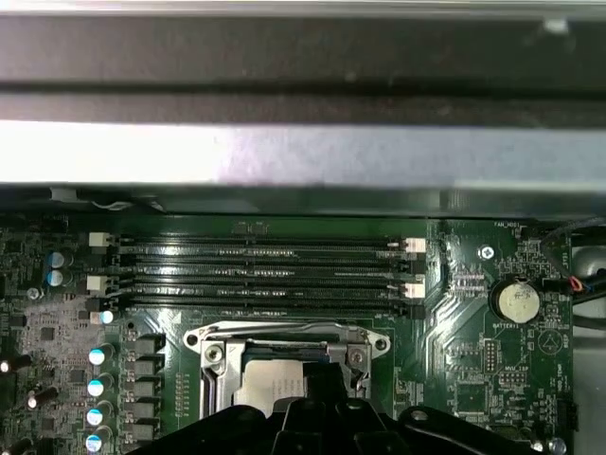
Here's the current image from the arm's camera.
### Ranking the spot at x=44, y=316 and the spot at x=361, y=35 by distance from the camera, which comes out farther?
spot at x=44, y=316

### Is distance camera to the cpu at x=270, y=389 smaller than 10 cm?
no

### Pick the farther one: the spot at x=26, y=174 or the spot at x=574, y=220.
spot at x=574, y=220

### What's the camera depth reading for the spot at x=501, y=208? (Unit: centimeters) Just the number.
17.2

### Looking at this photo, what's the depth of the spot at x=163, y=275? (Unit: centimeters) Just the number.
18.8

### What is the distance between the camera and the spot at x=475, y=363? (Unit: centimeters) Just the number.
18.6

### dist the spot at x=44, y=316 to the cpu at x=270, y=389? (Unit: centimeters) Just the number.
12.1

